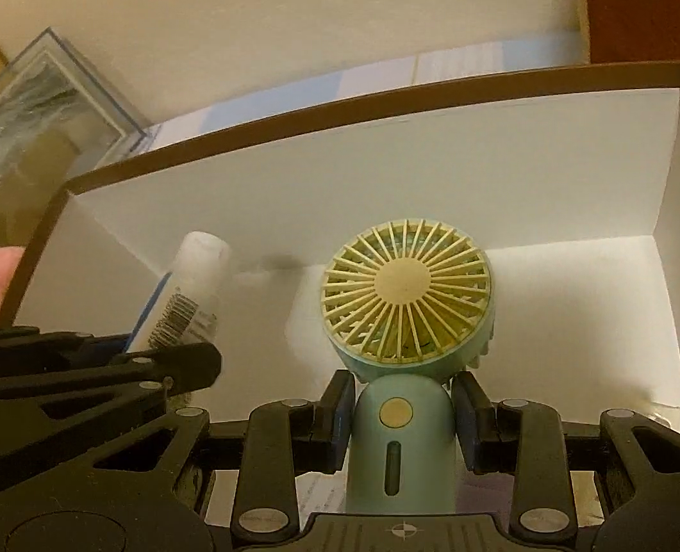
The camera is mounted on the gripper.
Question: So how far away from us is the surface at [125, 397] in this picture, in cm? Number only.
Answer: 12

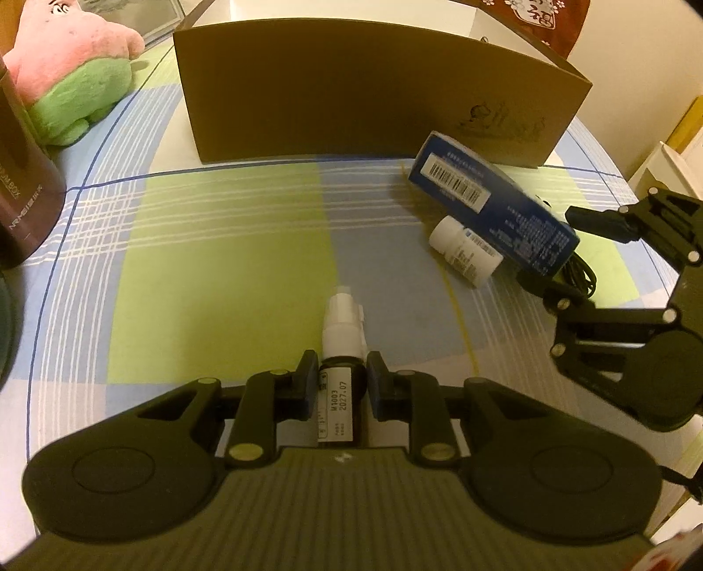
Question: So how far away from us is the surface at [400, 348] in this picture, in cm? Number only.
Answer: 19

